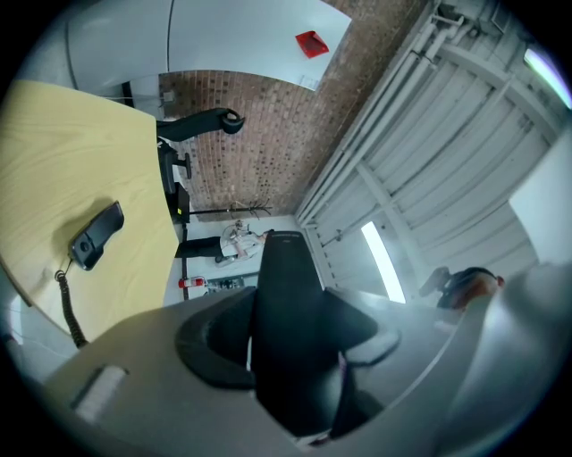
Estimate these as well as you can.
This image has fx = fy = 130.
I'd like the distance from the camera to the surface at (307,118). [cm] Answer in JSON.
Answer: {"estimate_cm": 124.7}
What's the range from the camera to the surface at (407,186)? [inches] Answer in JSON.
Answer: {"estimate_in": 47.1}
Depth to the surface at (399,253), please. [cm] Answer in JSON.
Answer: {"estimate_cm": 137.7}
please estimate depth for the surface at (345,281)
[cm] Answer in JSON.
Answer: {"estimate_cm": 233.0}
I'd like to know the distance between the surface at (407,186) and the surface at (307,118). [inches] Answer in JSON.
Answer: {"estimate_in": 53.6}
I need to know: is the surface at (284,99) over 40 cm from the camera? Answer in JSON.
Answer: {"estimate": true}
